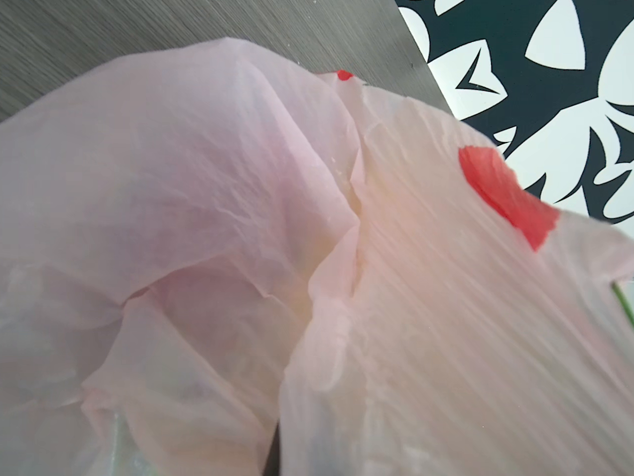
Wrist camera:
Input: Range to the point at (445,93)?
Output: Roughly 56.6 centimeters.
Input: What's the length of the vector from the point at (445,93) to the point at (67,41)?
Output: Roughly 54.9 centimeters.
Input: Depth of the point at (595,15) from the viewer?
Output: Roughly 43.8 centimeters.
Input: Please determine how far apart the point at (364,58) and the point at (595,15) are.
Output: Roughly 32.4 centimeters.
